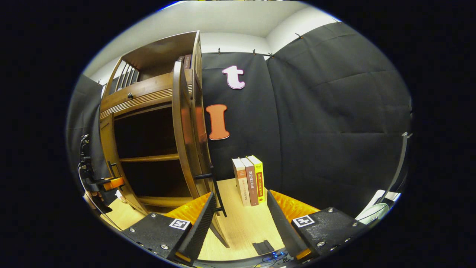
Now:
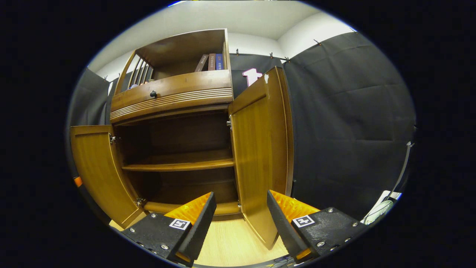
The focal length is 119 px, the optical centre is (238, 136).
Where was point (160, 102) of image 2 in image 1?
[136, 102]
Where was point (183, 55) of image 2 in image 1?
[164, 58]
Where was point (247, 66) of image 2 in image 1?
[228, 63]
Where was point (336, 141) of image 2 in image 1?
[320, 134]
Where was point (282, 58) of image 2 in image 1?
[266, 54]
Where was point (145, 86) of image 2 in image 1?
[128, 88]
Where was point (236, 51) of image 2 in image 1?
[218, 50]
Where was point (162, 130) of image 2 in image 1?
[146, 128]
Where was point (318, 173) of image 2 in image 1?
[304, 168]
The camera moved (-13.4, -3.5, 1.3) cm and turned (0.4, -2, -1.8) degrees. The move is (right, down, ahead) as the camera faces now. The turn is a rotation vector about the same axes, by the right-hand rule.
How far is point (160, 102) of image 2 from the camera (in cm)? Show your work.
Match in image 1: (136, 102)
Lens distortion: too large to triangulate
Depth ≈ 34.5 cm
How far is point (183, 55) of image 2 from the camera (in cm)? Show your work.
Match in image 1: (164, 58)
Lens distortion: too large to triangulate
Depth ≈ 62.4 cm
